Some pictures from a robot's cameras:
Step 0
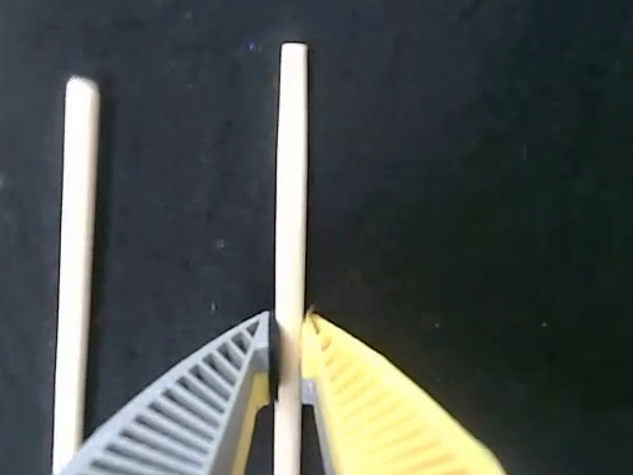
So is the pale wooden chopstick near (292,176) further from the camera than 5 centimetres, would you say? Yes.
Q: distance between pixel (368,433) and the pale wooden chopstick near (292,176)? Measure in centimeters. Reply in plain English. About 6.4 centimetres, straight-line.
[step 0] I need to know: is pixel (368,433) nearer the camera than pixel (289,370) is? Yes.
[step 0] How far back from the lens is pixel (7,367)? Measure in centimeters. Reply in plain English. Looks like 15.5 centimetres.
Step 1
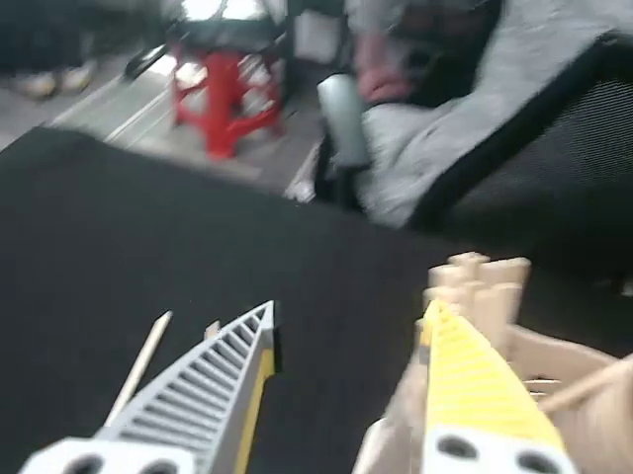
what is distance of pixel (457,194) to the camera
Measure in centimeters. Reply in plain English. The depth is 53.7 centimetres.
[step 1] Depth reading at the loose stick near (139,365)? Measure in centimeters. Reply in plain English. Close to 34.3 centimetres.
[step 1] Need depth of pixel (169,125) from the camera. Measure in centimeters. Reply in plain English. The depth is 165.2 centimetres.
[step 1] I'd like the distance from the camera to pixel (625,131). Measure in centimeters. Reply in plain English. It's about 42.3 centimetres away.
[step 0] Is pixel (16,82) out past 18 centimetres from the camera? No.
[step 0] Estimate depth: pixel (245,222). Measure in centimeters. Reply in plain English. Looks like 14.1 centimetres.
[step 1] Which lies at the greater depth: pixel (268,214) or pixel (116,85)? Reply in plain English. The more distant is pixel (116,85).
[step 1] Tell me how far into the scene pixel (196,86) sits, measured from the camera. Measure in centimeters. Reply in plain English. Approximately 163.3 centimetres.
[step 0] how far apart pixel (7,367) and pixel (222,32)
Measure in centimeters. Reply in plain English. Around 10.7 centimetres, point to point.
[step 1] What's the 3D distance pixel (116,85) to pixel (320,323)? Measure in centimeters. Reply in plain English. Somewhere around 173.9 centimetres.
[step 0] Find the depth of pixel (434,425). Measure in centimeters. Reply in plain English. It's roughly 9.6 centimetres from the lens.
